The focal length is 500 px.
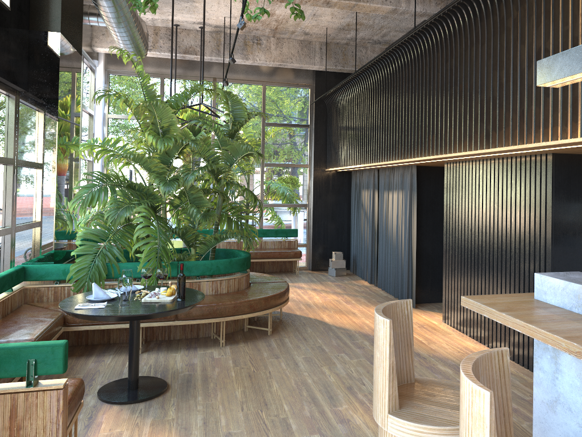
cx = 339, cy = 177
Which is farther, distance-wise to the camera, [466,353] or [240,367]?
[466,353]

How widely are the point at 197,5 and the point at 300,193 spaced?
13.7 ft

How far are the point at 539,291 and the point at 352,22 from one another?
645 centimetres

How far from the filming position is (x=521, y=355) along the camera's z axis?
486cm

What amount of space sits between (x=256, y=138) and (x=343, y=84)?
2.34 meters

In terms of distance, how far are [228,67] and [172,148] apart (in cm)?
152

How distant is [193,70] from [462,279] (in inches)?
258

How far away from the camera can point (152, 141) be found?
601cm

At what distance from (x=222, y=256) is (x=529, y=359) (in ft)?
12.9

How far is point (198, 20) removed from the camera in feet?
27.8

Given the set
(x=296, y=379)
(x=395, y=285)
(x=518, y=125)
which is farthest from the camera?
(x=395, y=285)

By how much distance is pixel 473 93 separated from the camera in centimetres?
493

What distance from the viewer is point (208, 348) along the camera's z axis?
17.1 ft

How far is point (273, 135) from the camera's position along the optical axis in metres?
10.2

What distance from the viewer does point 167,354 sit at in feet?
16.4

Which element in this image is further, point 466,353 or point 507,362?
point 466,353

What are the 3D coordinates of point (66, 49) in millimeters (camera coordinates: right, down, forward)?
(-3027, -1423, 5605)

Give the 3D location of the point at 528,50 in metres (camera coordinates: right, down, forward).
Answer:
(1.52, -1.02, 4.05)

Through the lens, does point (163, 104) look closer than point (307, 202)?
Yes

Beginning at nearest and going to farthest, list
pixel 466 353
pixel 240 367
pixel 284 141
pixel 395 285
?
1. pixel 240 367
2. pixel 466 353
3. pixel 395 285
4. pixel 284 141

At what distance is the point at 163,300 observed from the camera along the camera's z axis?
403cm

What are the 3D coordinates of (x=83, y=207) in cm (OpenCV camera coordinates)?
(-271, 32, 536)

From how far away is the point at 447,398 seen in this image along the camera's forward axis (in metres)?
2.34
